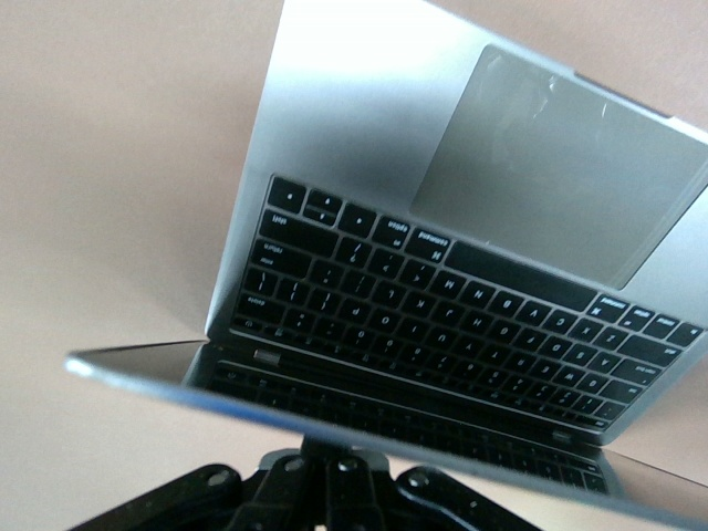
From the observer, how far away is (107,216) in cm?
22.6

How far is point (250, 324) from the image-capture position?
0.848ft

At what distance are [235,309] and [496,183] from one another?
161 mm

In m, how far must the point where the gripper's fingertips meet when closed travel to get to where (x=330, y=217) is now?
0.106

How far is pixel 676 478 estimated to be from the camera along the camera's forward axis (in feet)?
1.104

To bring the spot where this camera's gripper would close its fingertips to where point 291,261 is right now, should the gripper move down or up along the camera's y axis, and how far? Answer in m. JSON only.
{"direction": "up", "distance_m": 0.067}

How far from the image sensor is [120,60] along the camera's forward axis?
0.616ft

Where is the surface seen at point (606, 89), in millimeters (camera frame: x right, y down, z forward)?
(113, -82, 192)

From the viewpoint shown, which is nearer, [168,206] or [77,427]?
[168,206]

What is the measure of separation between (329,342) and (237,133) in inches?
5.20

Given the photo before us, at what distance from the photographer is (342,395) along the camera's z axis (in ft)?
0.861

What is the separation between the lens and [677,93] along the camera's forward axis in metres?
0.194

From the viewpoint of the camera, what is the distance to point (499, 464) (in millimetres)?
246

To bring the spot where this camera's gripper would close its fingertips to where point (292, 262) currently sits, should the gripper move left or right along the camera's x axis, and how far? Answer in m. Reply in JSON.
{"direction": "left", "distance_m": 0.025}

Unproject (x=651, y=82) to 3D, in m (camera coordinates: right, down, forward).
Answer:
(0.133, -0.085, 0.192)

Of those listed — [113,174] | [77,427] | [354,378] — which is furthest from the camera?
[77,427]

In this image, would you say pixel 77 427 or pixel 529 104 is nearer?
pixel 529 104

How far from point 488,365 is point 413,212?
120mm

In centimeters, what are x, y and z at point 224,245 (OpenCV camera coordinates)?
(-7.3, -1.4, 23.5)

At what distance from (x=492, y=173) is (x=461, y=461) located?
0.468 ft

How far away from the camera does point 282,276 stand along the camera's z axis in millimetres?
241

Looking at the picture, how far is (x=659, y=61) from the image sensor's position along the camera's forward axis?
7.39 inches

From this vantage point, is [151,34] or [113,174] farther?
[113,174]

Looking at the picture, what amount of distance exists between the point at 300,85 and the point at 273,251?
0.282ft

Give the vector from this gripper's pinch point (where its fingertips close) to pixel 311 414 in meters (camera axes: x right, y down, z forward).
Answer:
(-0.014, 0.013, 0.060)

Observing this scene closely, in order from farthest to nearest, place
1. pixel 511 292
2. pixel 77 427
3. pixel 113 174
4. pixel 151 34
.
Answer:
pixel 77 427
pixel 511 292
pixel 113 174
pixel 151 34
